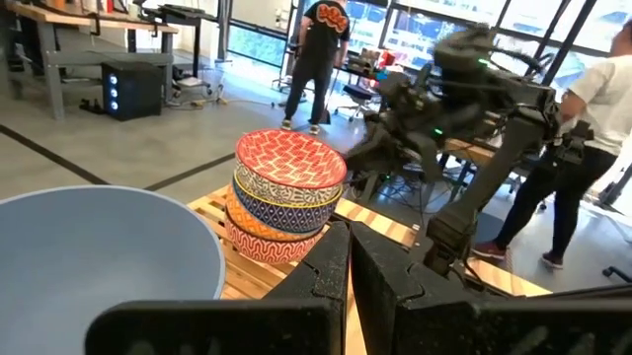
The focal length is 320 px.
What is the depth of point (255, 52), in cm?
522.3
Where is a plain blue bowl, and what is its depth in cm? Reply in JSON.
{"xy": [106, 246], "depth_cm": 23.5}
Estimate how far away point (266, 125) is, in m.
3.828
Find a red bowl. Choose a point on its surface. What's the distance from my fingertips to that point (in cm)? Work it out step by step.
Where the fingertips would meet: at (349, 236), depth ≈ 11.0 cm
Red bowl: at (283, 156), depth ≈ 35.5 cm
Forward = object depth − fingertip depth = 35.5 − 11.0 = 24.5 cm
Right of the fingertips ≈ -4.9 cm
Down from the fingertips ≈ -4.6 cm
Distance = √(forward² + right² + down²) = √(24.5² + (-4.9)² + (-4.6)²) = 25.4 cm
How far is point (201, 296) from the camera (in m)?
0.206
